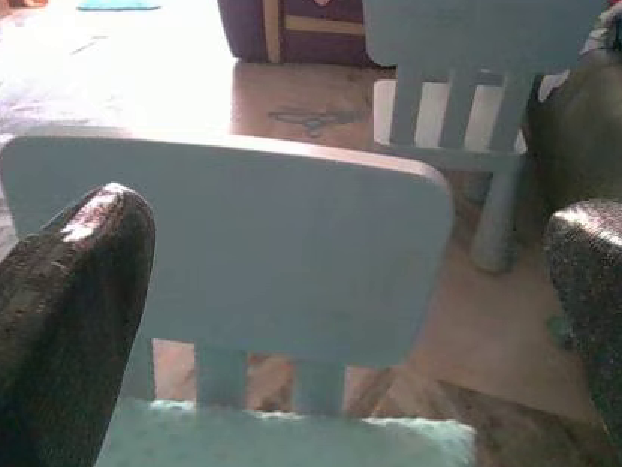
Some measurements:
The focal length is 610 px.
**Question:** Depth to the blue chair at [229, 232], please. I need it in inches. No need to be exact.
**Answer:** 20 inches.

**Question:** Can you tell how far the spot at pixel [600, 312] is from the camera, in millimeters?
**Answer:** 88 millimeters.

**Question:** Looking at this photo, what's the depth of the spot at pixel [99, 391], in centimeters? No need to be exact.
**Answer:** 8 centimeters.

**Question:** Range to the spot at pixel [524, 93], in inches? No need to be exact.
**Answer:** 41 inches.

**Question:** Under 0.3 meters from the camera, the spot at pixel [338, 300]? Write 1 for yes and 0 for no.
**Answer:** 0

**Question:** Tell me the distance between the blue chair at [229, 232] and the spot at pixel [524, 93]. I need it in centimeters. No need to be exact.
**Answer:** 73 centimeters.

